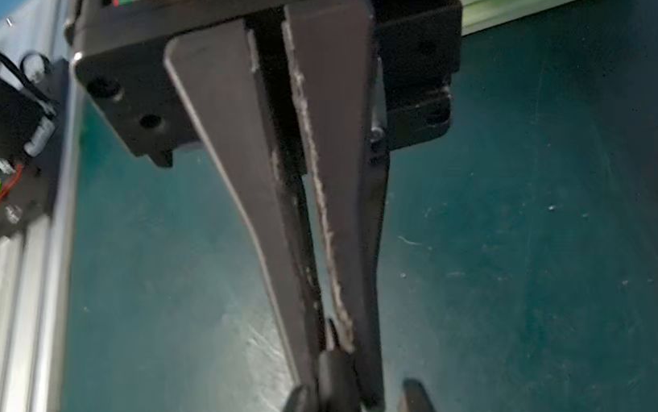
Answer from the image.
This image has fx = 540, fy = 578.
Judging by eye, the surface at column 151, row 101 is six inches from the camera.
The photo places the surface at column 417, row 306 at a depth of twelve inches.
The estimated distance from the surface at column 612, row 114 to the surface at column 578, row 322 is four inches.
